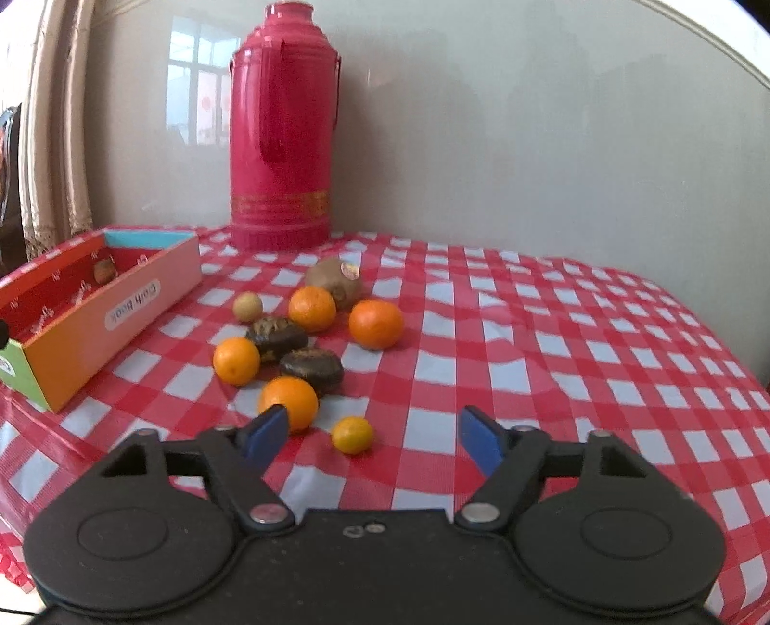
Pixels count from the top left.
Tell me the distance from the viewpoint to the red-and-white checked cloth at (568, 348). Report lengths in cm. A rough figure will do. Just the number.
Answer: 29
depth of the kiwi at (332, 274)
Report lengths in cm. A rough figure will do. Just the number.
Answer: 31
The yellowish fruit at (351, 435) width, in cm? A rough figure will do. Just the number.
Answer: 2
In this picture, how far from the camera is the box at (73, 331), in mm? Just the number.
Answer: 181
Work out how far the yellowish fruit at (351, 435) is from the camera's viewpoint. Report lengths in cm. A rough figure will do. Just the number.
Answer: 18
